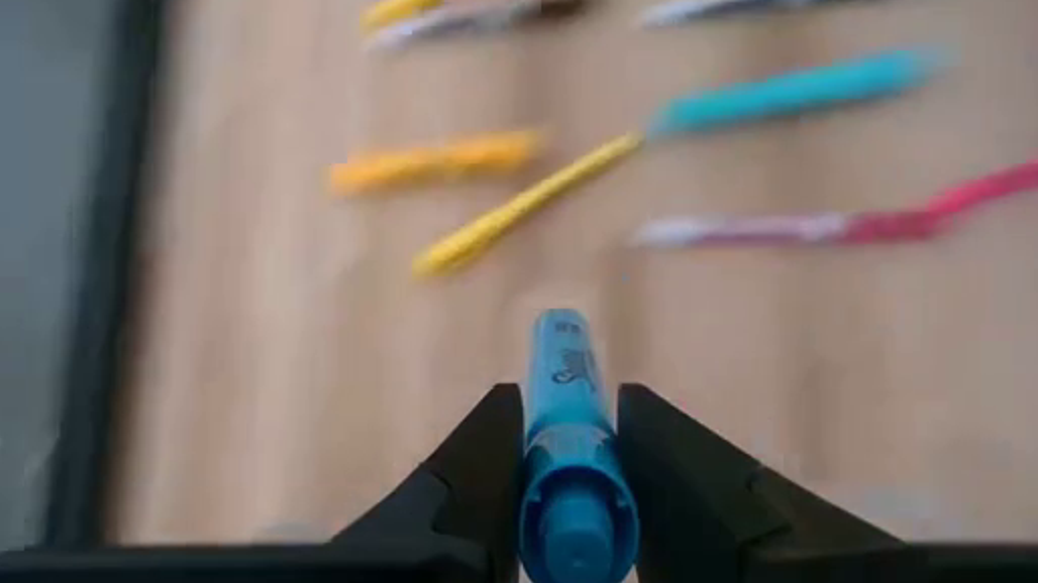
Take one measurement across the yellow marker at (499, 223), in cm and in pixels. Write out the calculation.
Real span ~ 14.3 cm
Opposite edges: (417, 273), (642, 138)
Span in pixels = sqrt((642 - 417)**2 + (273 - 138)**2) = 262 px
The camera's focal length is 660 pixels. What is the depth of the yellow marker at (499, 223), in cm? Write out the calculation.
Depth = focal length * real span / span in pixels = 660 * 14.3 / 262 = 36.0 cm
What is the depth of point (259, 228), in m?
0.403
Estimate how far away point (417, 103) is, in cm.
39.0
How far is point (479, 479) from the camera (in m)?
0.072
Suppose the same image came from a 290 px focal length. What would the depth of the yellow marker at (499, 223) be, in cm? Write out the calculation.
Depth = focal length * real span / span in pixels = 290 * 14.3 / 262 = 15.8 cm
